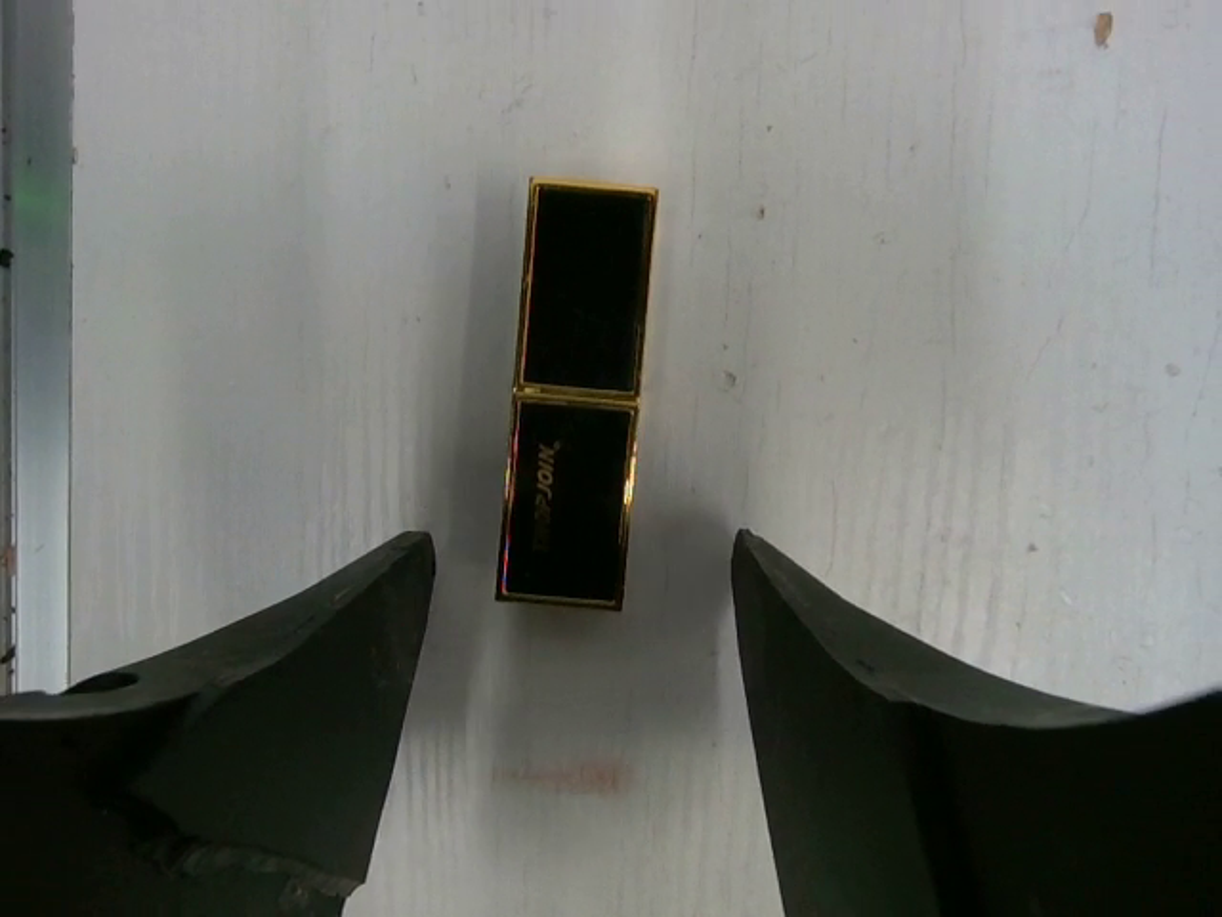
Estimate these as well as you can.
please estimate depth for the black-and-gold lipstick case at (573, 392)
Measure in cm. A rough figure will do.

approx. 13 cm

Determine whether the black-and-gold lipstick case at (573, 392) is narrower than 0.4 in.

nope

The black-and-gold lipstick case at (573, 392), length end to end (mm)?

approx. 72 mm

